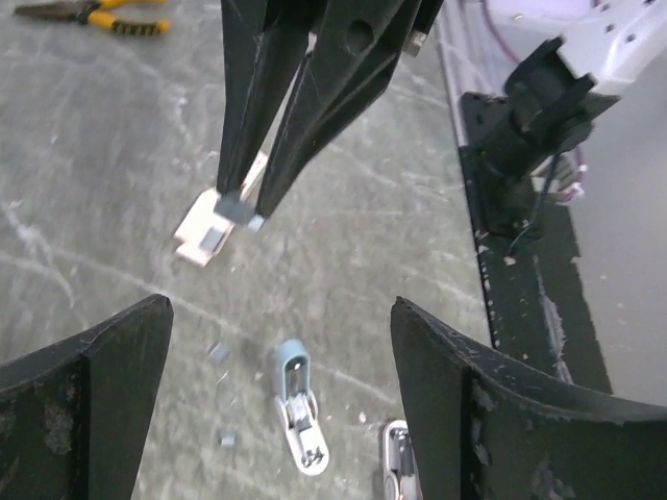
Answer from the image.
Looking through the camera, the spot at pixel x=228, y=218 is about 7.0 inches away.
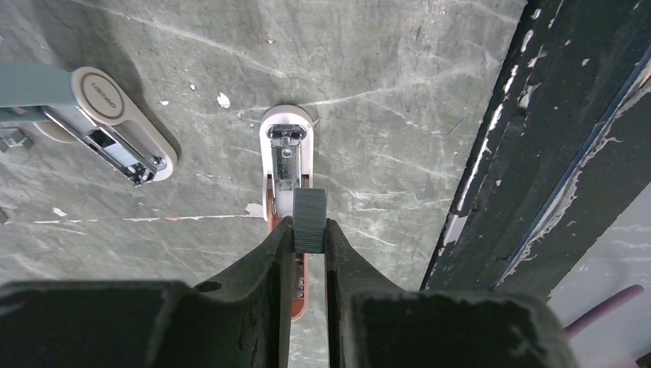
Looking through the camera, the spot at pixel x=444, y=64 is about 6.1 inches away.
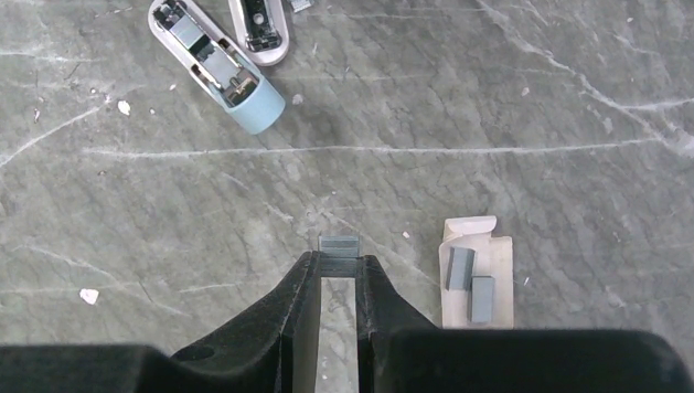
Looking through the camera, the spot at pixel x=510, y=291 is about 10.9 inches away.
